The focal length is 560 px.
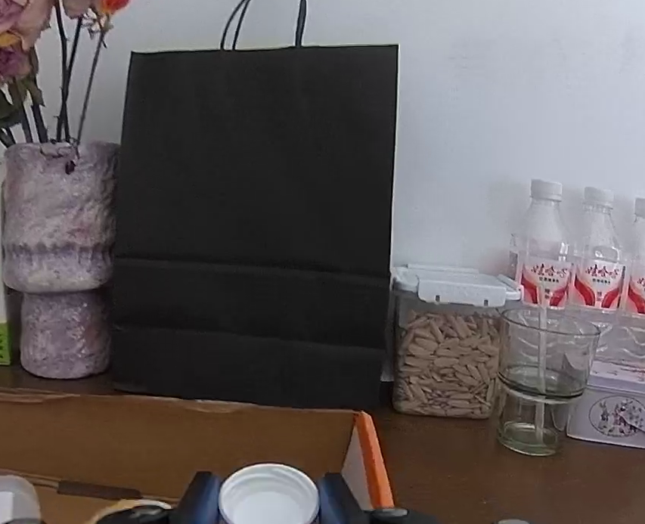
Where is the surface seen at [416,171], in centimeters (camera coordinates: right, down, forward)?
(9.7, -9.5, 57.6)

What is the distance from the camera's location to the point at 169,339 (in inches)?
19.75

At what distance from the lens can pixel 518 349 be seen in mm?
461

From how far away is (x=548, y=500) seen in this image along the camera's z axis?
35.2 centimetres

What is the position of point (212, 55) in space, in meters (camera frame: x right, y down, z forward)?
(-0.097, -0.193, 0.490)

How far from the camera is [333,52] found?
467mm

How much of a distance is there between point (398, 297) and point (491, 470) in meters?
0.17

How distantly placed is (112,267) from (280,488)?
1.495ft

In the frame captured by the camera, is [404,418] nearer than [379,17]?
Yes

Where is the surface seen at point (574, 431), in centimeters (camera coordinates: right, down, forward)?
(23.1, 14.3, 45.6)

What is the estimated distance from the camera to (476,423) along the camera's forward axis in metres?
0.48

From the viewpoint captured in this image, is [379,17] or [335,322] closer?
[335,322]

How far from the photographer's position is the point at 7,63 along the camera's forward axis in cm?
41.4

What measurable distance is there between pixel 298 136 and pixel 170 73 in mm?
136

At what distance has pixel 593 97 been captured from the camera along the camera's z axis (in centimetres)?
54.7

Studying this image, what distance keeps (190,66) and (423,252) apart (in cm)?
29.7

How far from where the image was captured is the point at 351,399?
0.49m

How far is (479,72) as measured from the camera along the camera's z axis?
55.7 cm

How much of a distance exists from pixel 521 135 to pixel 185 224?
352 mm

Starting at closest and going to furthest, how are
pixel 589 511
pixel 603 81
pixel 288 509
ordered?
pixel 288 509, pixel 589 511, pixel 603 81

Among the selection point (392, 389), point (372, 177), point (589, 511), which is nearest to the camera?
point (589, 511)

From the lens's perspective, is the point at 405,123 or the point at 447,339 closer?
the point at 447,339

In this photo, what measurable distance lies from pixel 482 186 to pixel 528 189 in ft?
0.17
